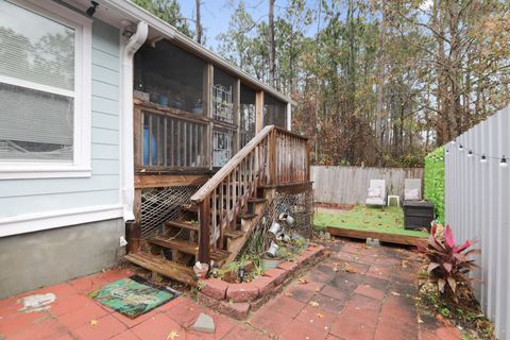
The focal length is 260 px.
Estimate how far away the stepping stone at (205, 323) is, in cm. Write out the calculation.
Edge pixels: (192, 326), (215, 326)
True size: about 19.2 cm
Size in pixels = 215 - 192 = 23 px
Depth = focal length * true size / size in pixels = 260 * 19.2 / 23 = 217.0 cm
